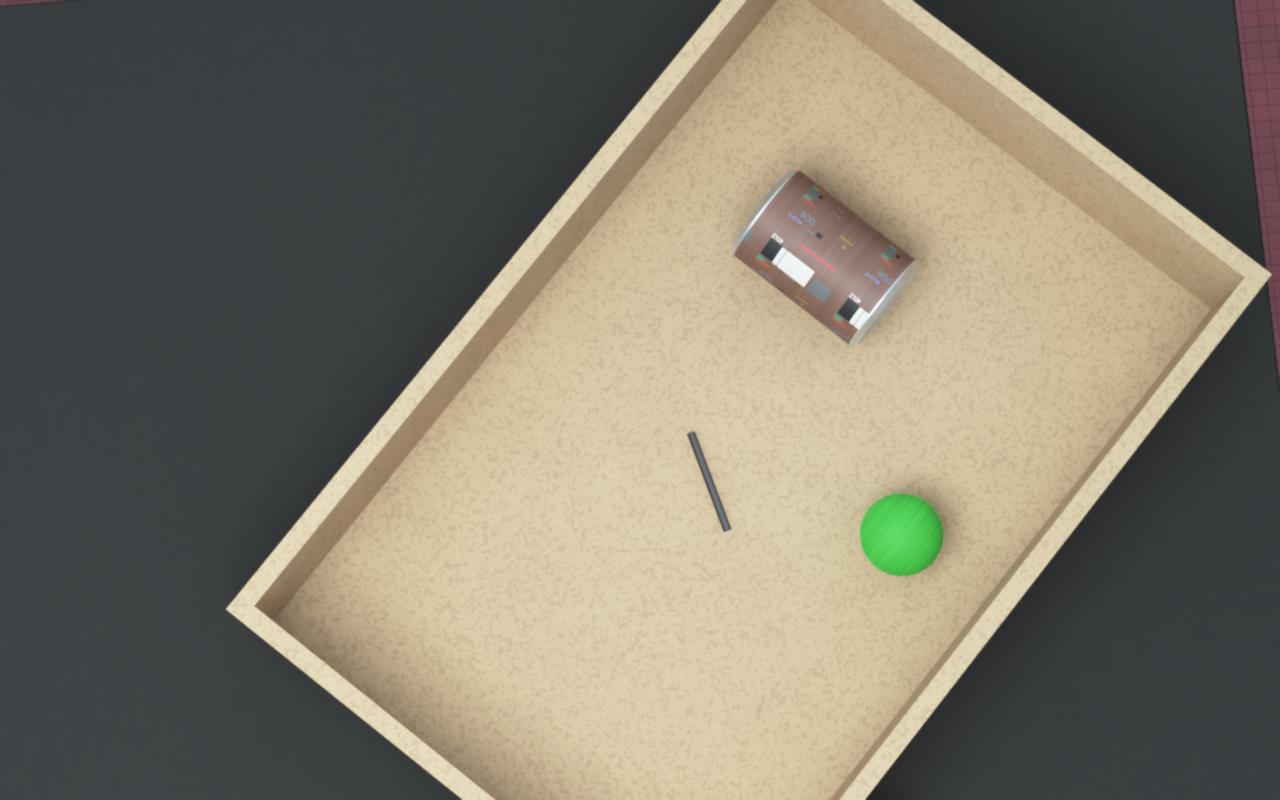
distance from camera to the ball at (901, 534)?
~2.04 meters.
Report the depth value at the can at (824, 257).
~2.05 meters.
How far does the spot at pixel (745, 139) lie from the point of view of this shot?
~2.14 meters.
I'd like the distance from the camera to the spot at pixel (154, 728).
~2.08 meters.
